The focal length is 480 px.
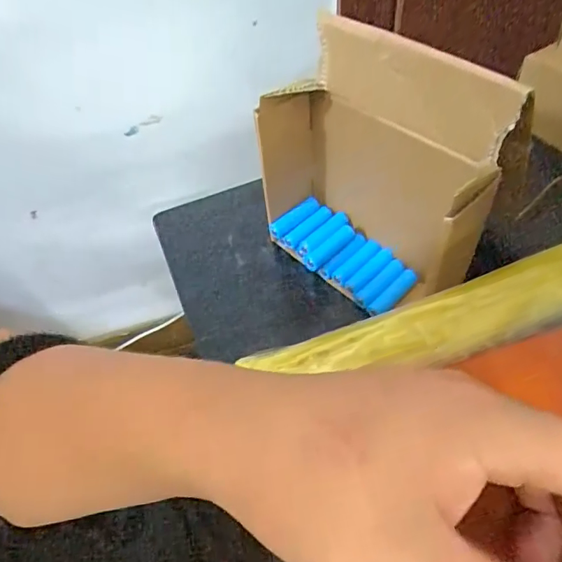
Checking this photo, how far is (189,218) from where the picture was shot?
1.487 ft

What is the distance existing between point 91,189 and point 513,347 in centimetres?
61.2

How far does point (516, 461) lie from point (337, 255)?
11.04 inches

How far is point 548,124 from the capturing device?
49.0 cm

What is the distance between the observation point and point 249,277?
0.43 meters

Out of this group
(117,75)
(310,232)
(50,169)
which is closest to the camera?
(310,232)

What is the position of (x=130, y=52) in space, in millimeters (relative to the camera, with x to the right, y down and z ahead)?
(-163, -247, 521)

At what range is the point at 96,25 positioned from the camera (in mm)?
427

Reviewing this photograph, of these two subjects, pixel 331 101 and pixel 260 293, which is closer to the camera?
pixel 331 101

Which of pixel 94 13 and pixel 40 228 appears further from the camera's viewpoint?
pixel 40 228

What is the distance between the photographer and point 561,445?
0.432 ft

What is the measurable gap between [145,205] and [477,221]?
0.55 metres

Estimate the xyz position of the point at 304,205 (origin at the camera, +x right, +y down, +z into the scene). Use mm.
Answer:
(20, -64, 413)

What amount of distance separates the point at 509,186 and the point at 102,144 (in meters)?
0.49

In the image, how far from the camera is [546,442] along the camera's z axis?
0.435 feet

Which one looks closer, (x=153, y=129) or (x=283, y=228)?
(x=283, y=228)

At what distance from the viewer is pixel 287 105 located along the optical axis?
0.35 m

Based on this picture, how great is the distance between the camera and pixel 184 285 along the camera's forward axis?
1.401 ft

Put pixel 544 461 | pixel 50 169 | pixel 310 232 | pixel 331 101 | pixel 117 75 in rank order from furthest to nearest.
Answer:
pixel 50 169 > pixel 117 75 > pixel 310 232 > pixel 331 101 > pixel 544 461

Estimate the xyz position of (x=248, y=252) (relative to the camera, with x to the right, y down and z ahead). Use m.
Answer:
(-0.029, -0.025, 0.432)

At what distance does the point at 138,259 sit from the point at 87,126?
230 mm

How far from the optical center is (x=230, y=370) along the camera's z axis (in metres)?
0.19

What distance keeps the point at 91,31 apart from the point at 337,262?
0.31m
